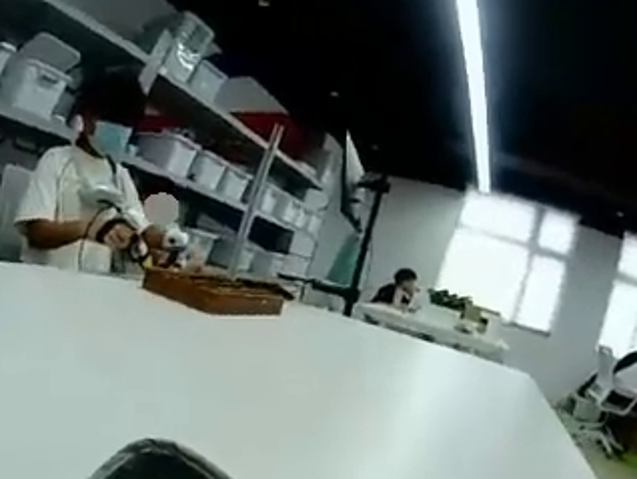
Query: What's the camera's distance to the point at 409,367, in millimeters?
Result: 879 mm
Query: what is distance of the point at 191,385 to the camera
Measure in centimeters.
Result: 42.0 cm
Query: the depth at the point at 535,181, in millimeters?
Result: 4794 mm
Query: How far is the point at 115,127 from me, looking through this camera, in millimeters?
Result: 1286 mm
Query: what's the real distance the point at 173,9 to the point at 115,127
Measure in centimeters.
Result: 222.8 cm
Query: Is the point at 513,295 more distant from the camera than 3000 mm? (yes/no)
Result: yes
